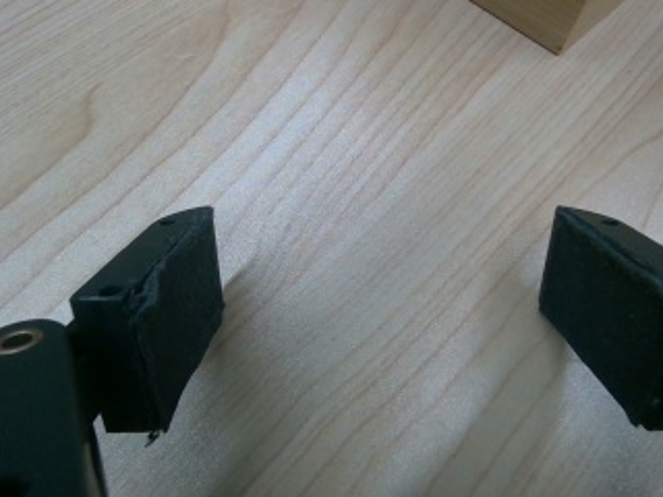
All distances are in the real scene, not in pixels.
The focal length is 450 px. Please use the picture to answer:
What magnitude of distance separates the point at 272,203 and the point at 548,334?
0.072 metres

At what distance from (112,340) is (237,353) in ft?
0.121

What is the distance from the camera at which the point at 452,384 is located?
93 millimetres

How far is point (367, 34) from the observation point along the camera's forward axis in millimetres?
138

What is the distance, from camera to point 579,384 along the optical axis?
92mm

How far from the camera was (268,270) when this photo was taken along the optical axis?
107mm

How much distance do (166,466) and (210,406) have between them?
0.013 m

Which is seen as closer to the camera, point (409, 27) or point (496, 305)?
point (496, 305)

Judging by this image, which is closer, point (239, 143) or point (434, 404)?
point (434, 404)

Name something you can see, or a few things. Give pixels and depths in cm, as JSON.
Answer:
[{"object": "box", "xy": [541, 19], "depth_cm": 12.8}]

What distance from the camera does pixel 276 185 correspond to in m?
0.116

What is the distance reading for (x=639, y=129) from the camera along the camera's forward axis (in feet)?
0.394

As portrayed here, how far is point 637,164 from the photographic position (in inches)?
4.53

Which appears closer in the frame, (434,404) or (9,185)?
(434,404)

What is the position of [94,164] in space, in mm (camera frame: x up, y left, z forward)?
(22, 63, 121)

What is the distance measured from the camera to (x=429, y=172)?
0.116 metres

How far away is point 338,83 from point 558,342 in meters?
0.090

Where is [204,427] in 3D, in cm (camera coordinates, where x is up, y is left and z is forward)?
(-3.6, 2.6, 9.2)
